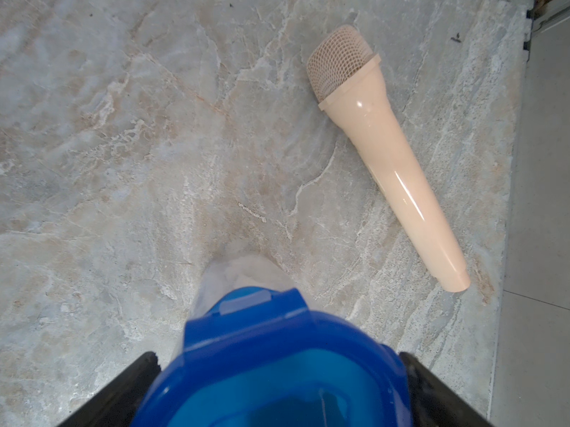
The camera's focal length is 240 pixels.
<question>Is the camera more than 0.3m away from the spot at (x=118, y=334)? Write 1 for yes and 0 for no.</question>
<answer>0</answer>
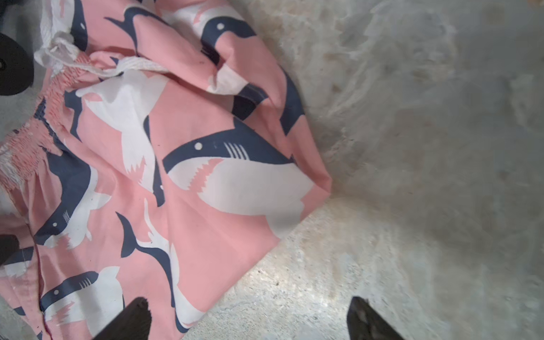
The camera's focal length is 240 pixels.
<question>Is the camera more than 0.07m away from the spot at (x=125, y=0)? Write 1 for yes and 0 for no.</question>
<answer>1</answer>
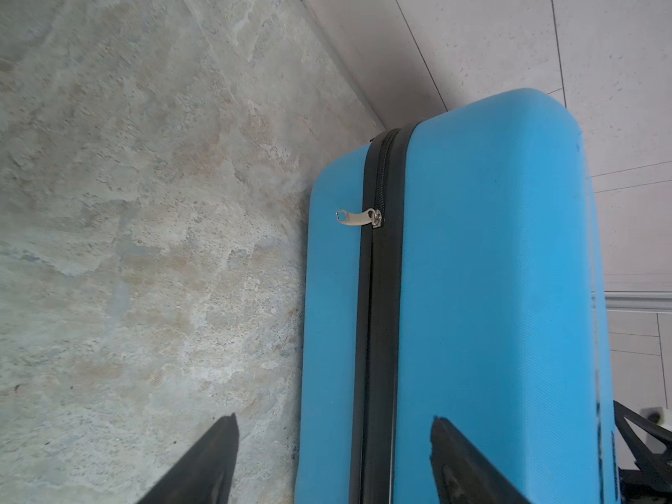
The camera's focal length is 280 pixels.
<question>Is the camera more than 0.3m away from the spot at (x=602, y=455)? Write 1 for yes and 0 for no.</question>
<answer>0</answer>
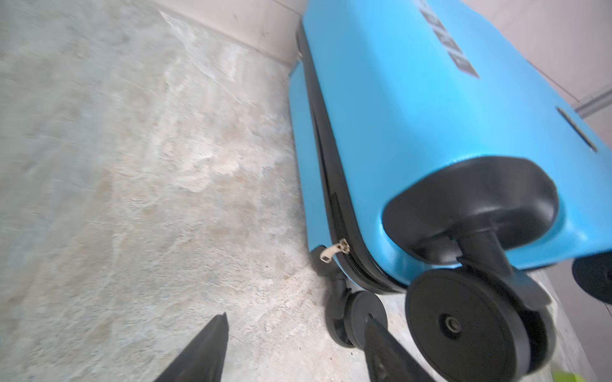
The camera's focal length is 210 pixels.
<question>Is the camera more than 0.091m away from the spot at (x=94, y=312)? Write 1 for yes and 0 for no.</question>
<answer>1</answer>
